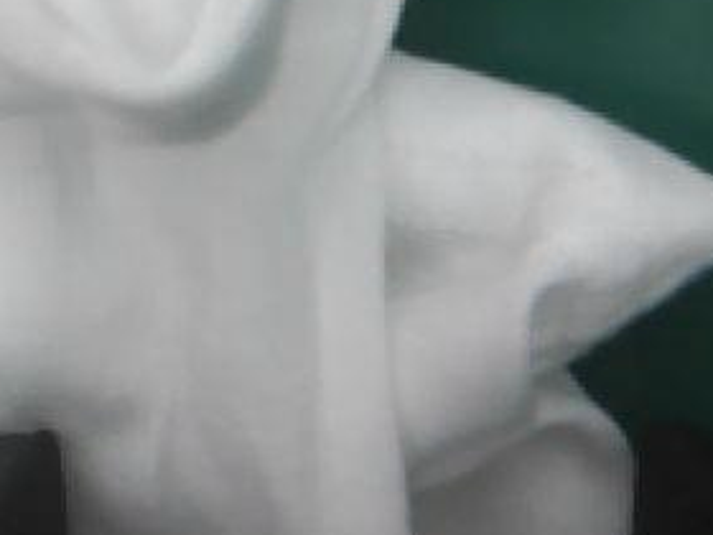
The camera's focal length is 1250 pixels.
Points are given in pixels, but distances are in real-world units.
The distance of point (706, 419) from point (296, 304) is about 4.3 centimetres.
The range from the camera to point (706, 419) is 12.3 centimetres.
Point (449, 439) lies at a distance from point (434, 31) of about 4.2 centimetres.
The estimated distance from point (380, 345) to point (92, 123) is 3.2 centimetres.
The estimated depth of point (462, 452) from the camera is 11.1 centimetres.
